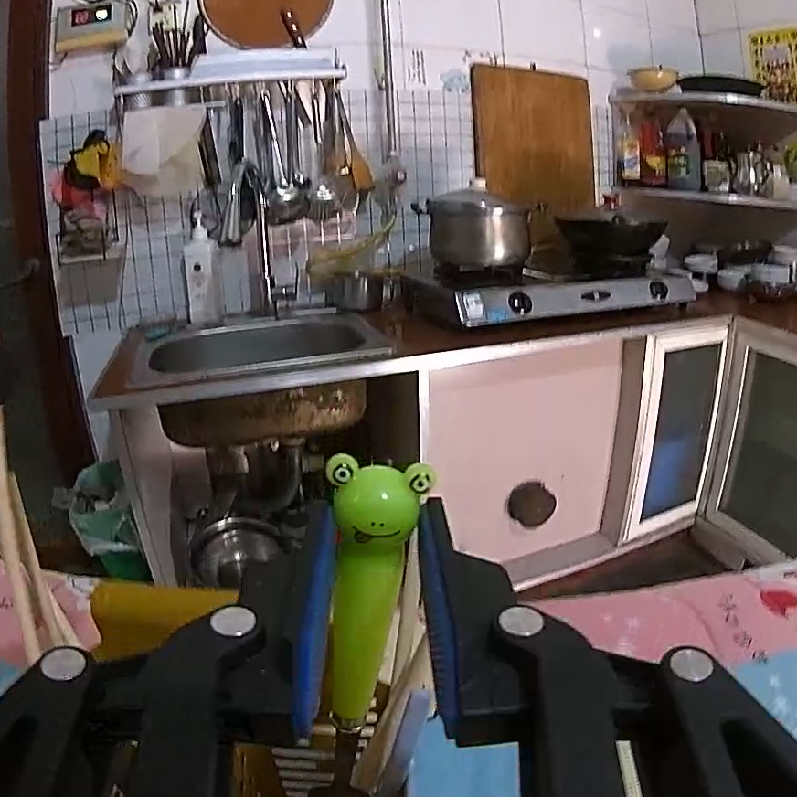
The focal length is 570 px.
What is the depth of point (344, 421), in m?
1.141
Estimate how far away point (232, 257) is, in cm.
142.3
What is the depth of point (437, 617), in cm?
8.6
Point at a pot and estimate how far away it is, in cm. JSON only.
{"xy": [480, 231], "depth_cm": 121.3}
